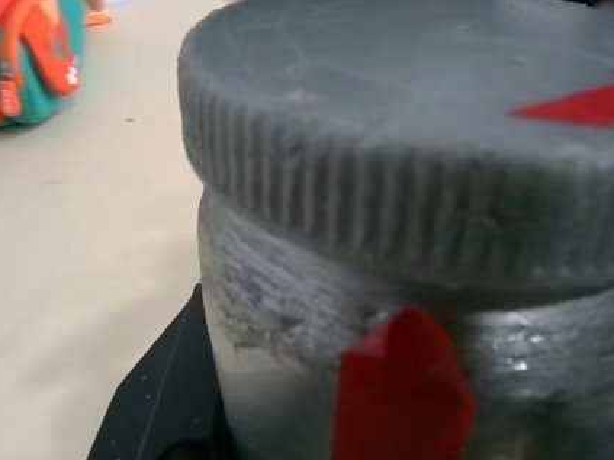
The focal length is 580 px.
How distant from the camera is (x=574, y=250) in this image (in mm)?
50

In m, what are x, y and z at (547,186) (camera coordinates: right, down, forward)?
(0.020, -0.004, 0.047)

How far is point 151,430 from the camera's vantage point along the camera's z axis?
6.1 cm

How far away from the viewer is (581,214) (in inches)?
1.90

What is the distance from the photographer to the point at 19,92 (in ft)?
1.33

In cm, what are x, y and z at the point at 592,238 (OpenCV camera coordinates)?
(2.5, 0.1, 4.9)

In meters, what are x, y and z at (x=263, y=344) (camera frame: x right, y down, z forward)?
(-0.004, 0.011, 0.056)

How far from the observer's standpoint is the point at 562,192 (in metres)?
0.05

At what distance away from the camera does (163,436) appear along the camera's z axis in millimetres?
60

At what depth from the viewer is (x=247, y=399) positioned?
5.9 centimetres

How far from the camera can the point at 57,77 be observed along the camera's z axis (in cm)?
41.6

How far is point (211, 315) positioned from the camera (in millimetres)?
61
